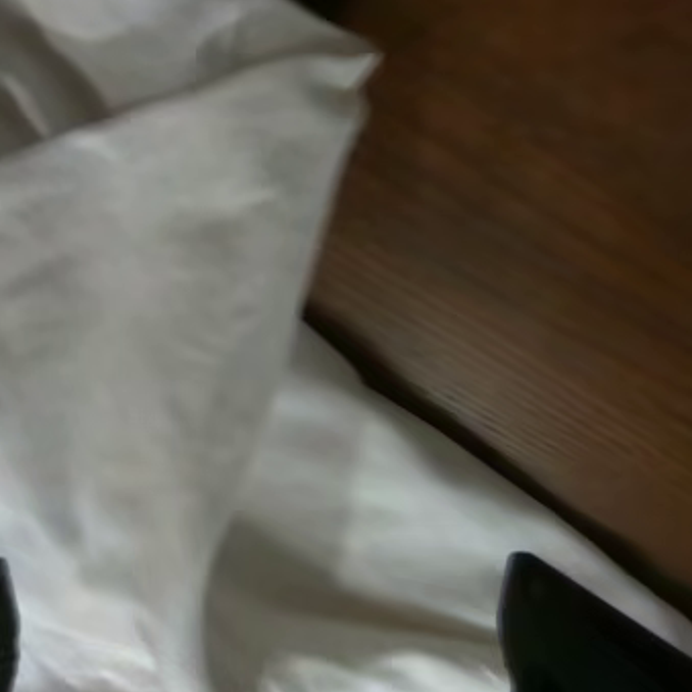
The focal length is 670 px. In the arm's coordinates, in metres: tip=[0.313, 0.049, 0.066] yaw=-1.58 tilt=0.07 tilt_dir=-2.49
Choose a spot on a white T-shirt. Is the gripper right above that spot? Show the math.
White T-shirt: pixel (60, 356)
Going straight down, the gripper lands at: (247, 342)
Gap right in the image: about -0.043 m
Gap up in the image: about 0.001 m
Image right, in the arm's axes = (cos(yaw), sin(yaw)) = (cos(-1.58), sin(-1.58)) = (-0.009, -1.000)
Image up, in the arm's axes = (-sin(yaw), cos(yaw)) = (1.000, -0.009)
Move = gap right * image right + gap up * image up = -0.043 * (-0.009, -1.000) + 0.001 * (1.000, -0.009) = (0.001, 0.043) m
Target = tip + move = (0.313, 0.049) + (0.001, 0.043) = (0.314, 0.092) m
Length of the move = sqrt(0.001^2 + 0.043^2) = 0.043 m
Lined up (within 0.02 m)? 0.043 >= 0.02, so no
